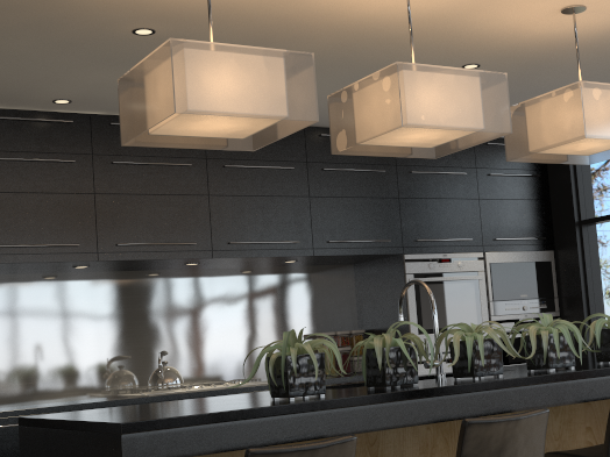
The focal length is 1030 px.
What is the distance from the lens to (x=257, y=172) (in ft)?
22.1

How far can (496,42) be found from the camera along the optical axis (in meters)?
5.27

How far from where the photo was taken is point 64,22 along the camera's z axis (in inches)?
183

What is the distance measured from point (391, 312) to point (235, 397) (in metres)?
3.37

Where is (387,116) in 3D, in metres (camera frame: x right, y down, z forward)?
(0.32, -0.43, 3.98)

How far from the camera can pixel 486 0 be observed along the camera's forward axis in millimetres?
4612

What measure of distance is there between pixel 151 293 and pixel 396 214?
1.75 m

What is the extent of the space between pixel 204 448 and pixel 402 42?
279cm

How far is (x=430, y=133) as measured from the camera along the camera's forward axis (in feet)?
13.7

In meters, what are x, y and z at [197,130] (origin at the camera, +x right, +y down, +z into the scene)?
(-0.39, -0.36, 3.89)

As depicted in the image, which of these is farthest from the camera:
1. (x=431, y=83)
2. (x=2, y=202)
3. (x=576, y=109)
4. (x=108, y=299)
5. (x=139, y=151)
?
(x=108, y=299)

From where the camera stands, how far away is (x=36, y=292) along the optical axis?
667 cm

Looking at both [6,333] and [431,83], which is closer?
[431,83]

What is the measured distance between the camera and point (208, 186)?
6.57m

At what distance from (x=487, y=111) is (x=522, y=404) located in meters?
1.21

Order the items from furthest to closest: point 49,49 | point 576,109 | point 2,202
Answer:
point 2,202, point 49,49, point 576,109

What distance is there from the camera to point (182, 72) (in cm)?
350

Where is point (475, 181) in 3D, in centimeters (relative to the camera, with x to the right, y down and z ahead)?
(127, -35, 758)

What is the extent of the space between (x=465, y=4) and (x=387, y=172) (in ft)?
8.71

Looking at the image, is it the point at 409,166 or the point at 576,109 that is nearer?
the point at 576,109

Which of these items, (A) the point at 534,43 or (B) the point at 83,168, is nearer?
(A) the point at 534,43

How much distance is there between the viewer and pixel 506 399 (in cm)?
357

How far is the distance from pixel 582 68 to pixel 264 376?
3101 millimetres
